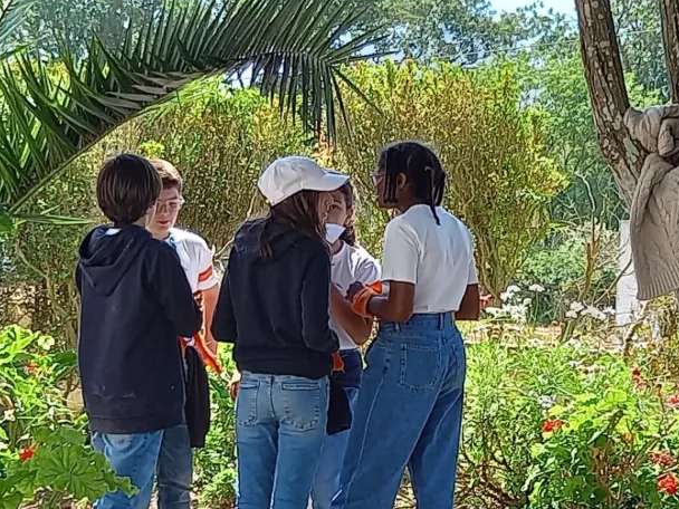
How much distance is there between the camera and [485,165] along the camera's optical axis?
7.62 metres

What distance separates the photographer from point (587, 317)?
5216 mm

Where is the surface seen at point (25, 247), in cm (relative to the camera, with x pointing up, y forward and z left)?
(4, 597, 185)

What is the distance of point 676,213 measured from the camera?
2.29m

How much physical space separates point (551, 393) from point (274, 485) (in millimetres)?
1611

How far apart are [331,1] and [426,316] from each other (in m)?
0.89

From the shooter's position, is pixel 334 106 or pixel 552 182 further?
pixel 552 182

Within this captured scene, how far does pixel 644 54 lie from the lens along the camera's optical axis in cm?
2118

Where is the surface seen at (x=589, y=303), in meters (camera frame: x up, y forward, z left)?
(-0.30, 6.01, -1.53)

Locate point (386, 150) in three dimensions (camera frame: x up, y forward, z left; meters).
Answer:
(0.30, 2.86, -0.14)

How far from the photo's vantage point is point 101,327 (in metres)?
2.60

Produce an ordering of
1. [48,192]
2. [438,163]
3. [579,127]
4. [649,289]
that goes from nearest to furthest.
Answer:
[649,289] < [438,163] < [48,192] < [579,127]

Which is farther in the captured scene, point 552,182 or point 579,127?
point 579,127

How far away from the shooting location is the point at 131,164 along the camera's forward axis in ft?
8.55

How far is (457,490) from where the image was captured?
12.8 feet

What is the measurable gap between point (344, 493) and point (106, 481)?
1801 mm

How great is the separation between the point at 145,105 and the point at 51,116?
24cm

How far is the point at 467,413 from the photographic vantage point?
4007mm

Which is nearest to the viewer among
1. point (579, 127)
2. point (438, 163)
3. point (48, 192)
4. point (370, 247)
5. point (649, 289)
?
point (649, 289)

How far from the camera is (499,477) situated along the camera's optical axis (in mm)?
3891

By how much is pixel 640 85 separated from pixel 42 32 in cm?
1852

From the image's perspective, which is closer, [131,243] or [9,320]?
[131,243]

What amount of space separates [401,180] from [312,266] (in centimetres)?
43
